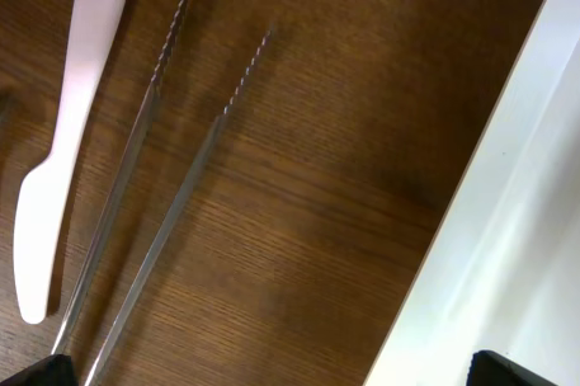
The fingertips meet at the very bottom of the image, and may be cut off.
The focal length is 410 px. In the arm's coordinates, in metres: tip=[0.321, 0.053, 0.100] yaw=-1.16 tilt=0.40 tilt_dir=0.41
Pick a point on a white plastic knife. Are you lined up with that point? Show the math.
White plastic knife: pixel (27, 249)
Going straight down, the gripper lands at: (273, 285)
Gap right in the image: about -0.119 m
Gap up in the image: about 0.017 m
Image right, in the arm's axes = (cos(yaw), sin(yaw)) = (cos(-1.16), sin(-1.16)) = (0.399, -0.917)
Image up, in the arm's axes = (-sin(yaw), cos(yaw)) = (0.917, 0.399)
Move = gap right * image right + gap up * image up = -0.119 * (0.399, -0.917) + 0.017 * (0.917, 0.399) = (-0.032, 0.116) m
Goal = tip + move = (0.321, 0.053) + (-0.032, 0.116) = (0.289, 0.169) m
Distance to move = sqrt((-0.032)^2 + 0.116^2) = 0.120 m
Lined up (within 0.02 m)? 0.120 >= 0.02, so no
